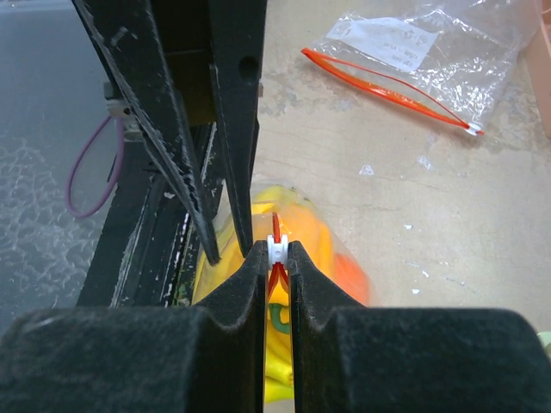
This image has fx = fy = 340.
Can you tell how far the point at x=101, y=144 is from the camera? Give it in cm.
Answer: 48.5 cm
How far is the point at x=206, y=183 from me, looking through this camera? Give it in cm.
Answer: 44.4 cm
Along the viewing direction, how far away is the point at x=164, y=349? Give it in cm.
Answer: 3.2 cm
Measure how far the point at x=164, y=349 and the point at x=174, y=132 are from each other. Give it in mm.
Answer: 108 mm
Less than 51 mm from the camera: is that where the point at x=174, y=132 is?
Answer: no
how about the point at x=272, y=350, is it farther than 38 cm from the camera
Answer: no
